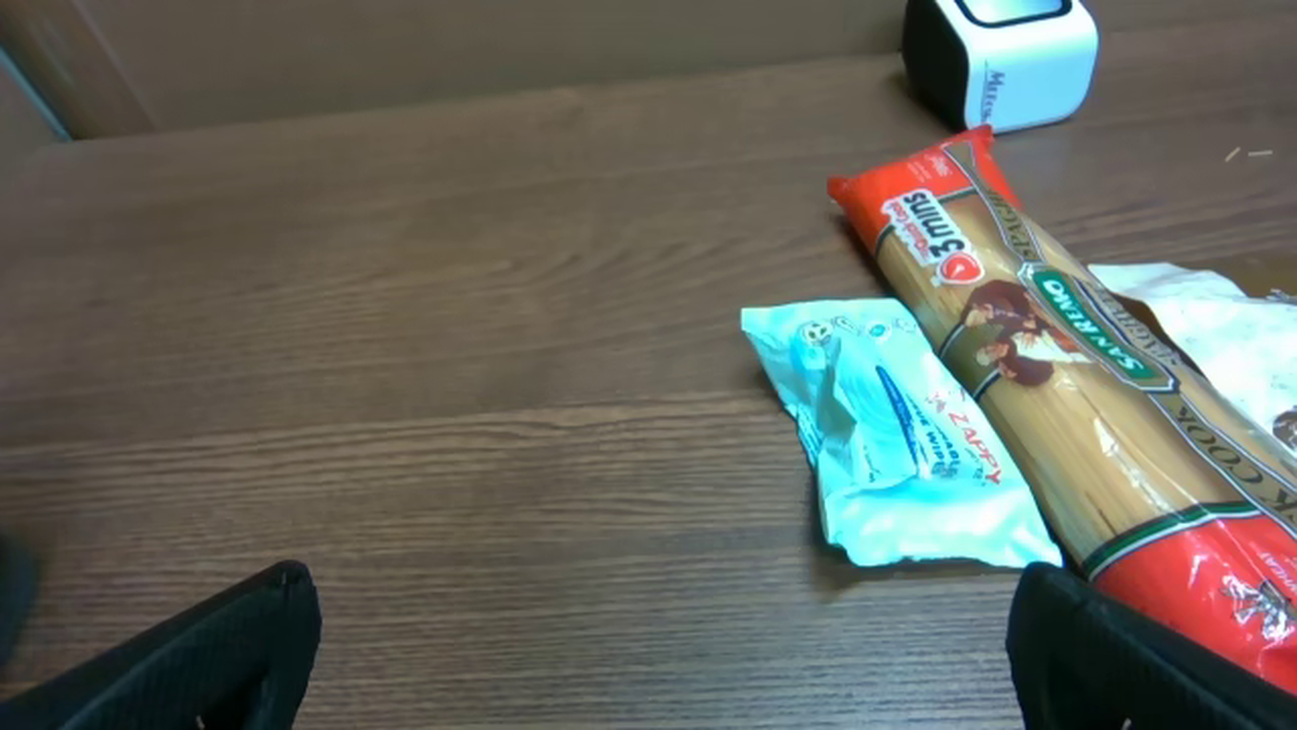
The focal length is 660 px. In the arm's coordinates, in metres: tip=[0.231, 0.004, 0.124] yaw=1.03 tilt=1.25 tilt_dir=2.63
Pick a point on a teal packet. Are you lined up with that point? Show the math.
Teal packet: pixel (925, 493)
Where the gripper would land, going straight down: below the picture
Gap right in the picture ≈ 0.089 m
Gap up in the picture ≈ 0.092 m
Picture right, in the arm's axes = (cos(yaw), sin(yaw)) = (cos(1.03), sin(1.03)) = (0.515, 0.857)
Picture up, in the arm's axes = (-sin(yaw), cos(yaw)) = (-0.857, 0.515)
Move = gap right · picture right + gap up · picture up = 0.089 · (0.515, 0.857) + 0.092 · (-0.857, 0.515) = (-0.033, 0.124) m
Goal = tip + move = (0.231, 0.004) + (-0.033, 0.124) = (0.198, 0.128) m
Length of the move = √((-0.033)² + 0.124²) = 0.128 m
Lined up (within 0.02 m)? 0.128 ≥ 0.02, so no
